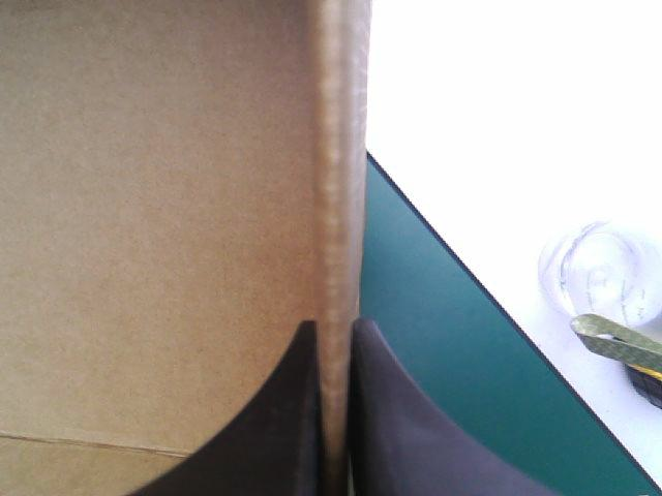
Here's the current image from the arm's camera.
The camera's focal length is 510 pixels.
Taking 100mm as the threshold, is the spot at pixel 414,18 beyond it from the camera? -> Yes.
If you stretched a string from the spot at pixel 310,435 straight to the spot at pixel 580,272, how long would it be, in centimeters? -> 22.5cm.
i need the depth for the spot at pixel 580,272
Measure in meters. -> 0.259m.
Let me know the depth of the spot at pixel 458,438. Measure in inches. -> 2.9in.
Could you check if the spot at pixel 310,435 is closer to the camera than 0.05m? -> No.
